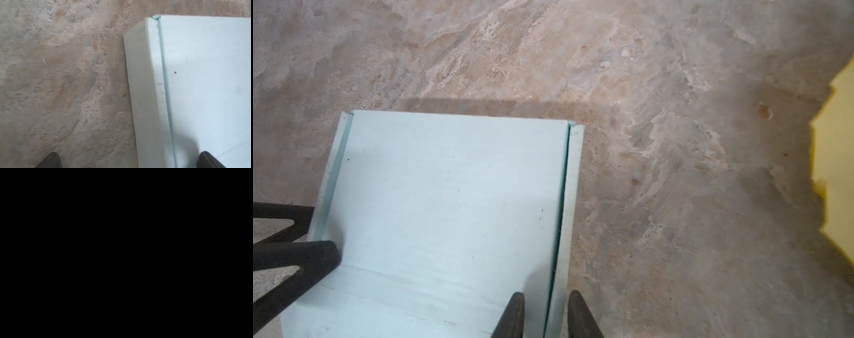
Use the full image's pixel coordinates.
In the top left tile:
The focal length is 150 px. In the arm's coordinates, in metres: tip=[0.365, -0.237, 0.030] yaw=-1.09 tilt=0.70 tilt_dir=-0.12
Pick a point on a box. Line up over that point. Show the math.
Box: pixel (221, 79)
Going straight down, the gripper lands at: (113, 147)
Error right in the image ≈ 0.066 m
Error up in the image ≈ 0.047 m
Image right, in the arm's axes = (cos(yaw), sin(yaw)) = (cos(-1.09), sin(-1.09)) = (0.462, -0.887)
Image up, in the arm's axes = (-sin(yaw), cos(yaw)) = (0.887, 0.462)
Move = error right × image right + error up × image up = 0.066 × (0.462, -0.887) + 0.047 × (0.887, 0.462) = (0.072, -0.037) m
Target = tip + move = (0.365, -0.237) + (0.072, -0.037) = (0.437, -0.274) m
Length of the move = √(0.072² + (-0.037)²) = 0.081 m
Lined up to begin with (within 0.02 m)? 0.081 ≥ 0.02, so no
